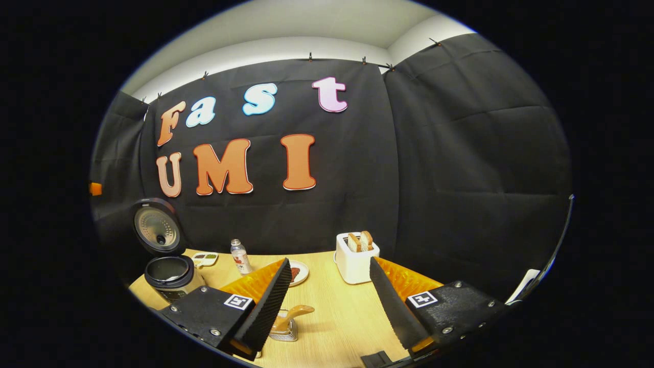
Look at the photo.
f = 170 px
**The spot at pixel (x=443, y=274) — depth in m?**
0.543

**Give the depth of the small bottle located at (x=238, y=255) relative to the camera. [m]**
0.525

**Is the spot at pixel (x=342, y=217) more than 2 m from where the picture was taken? Answer yes or no.**
No.

**Estimate depth: the small palette-like dish located at (x=205, y=258). [m]**
0.621

**For the log: distance between the spot at pixel (x=332, y=84) and the spot at pixel (x=387, y=227) in m?**
1.015

